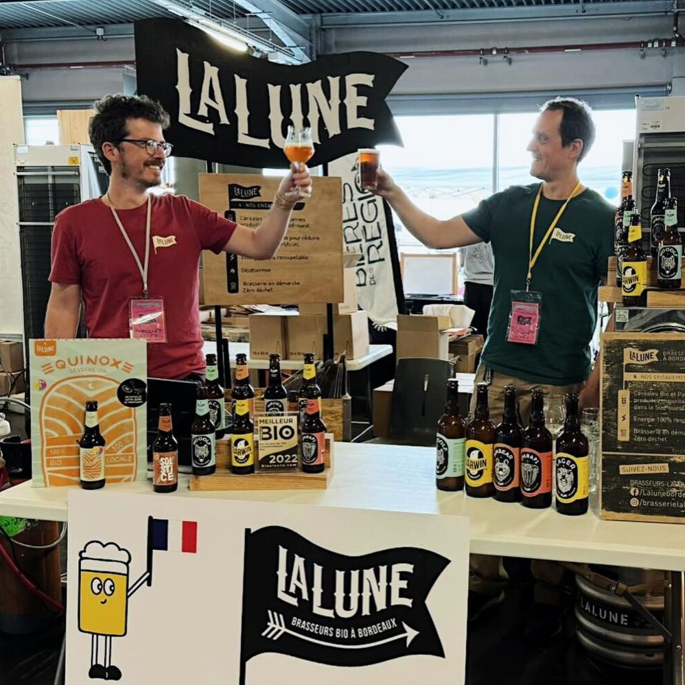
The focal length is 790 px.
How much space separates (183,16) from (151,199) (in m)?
5.68

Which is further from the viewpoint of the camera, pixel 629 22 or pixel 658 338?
pixel 629 22

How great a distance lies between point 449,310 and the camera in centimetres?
626

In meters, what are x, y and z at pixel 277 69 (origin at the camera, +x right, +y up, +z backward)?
(-0.22, 0.93, -2.70)

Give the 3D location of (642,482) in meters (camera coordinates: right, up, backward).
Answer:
(0.60, -0.28, -1.59)

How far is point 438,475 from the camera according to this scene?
178 cm

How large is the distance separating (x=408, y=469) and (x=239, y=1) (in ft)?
19.8

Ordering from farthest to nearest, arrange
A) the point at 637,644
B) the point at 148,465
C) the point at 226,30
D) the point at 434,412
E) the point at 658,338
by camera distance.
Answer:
the point at 226,30
the point at 434,412
the point at 637,644
the point at 148,465
the point at 658,338

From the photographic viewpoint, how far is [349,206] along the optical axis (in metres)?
5.25

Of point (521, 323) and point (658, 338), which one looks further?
point (521, 323)

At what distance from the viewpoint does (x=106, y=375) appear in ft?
5.86

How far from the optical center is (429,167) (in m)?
9.46

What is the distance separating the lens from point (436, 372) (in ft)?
12.0

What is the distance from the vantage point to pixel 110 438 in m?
1.82

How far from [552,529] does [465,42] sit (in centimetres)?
798

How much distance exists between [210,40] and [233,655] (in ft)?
6.41

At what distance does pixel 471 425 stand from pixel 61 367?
36.4 inches

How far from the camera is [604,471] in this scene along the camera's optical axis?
1608mm

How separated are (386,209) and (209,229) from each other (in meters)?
2.31

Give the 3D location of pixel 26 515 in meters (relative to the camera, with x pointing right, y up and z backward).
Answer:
(-0.70, -0.39, -1.76)

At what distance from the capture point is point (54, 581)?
2.96 meters

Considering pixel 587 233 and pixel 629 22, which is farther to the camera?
pixel 629 22

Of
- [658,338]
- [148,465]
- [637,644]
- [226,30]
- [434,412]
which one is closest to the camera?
[658,338]
